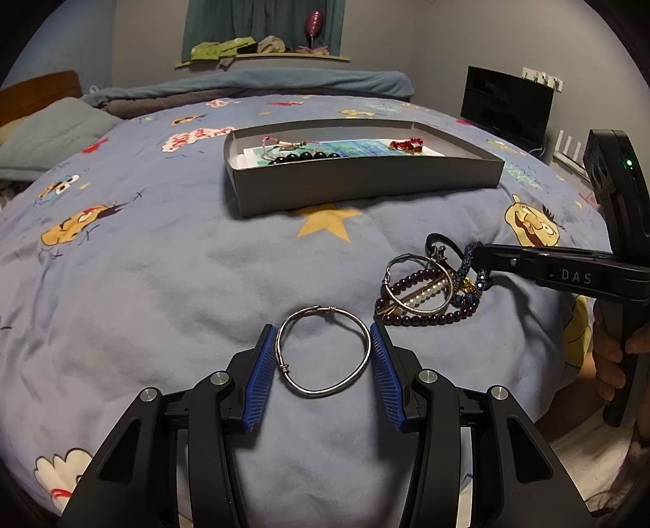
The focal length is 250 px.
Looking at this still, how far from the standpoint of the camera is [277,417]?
90mm

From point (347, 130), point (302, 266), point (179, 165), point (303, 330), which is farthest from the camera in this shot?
point (347, 130)

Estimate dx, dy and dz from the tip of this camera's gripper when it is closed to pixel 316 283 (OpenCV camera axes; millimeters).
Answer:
(-4, -26, 9)

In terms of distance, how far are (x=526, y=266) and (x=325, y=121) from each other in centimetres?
30.6

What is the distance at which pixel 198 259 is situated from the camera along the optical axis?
136mm

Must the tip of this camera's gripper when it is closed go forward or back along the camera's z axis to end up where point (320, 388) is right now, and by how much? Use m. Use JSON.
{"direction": "back", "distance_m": 0.028}

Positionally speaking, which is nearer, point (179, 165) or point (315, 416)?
point (315, 416)

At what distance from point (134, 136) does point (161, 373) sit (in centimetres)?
67.1

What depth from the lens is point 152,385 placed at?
3.33 inches

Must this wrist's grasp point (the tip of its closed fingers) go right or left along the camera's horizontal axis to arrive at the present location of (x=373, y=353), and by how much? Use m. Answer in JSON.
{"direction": "right", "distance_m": 0.024}

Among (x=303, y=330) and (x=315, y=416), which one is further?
(x=303, y=330)

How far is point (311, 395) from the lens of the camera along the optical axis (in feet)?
0.327

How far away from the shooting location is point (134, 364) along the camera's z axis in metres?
0.088

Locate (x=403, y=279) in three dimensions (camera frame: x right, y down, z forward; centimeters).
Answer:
(4.9, 0.7, 15.1)

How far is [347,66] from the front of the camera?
1.842 meters

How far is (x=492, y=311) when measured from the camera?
13.6 centimetres

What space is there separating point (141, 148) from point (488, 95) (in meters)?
1.889

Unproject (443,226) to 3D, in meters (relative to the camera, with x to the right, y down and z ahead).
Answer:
(0.093, -0.033, 0.180)

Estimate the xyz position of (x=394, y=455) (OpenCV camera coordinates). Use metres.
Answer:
(0.029, 0.078, 0.081)

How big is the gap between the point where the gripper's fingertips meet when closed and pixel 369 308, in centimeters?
2.9

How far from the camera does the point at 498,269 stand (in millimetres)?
149

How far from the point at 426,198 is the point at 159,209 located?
22.9 cm

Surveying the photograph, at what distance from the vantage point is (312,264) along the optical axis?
0.146 m

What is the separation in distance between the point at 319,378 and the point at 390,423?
39 mm

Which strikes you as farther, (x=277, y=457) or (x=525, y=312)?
(x=525, y=312)

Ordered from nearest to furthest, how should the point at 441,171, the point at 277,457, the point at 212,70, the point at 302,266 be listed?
the point at 277,457 → the point at 302,266 → the point at 441,171 → the point at 212,70

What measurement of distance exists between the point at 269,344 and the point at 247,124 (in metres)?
0.495
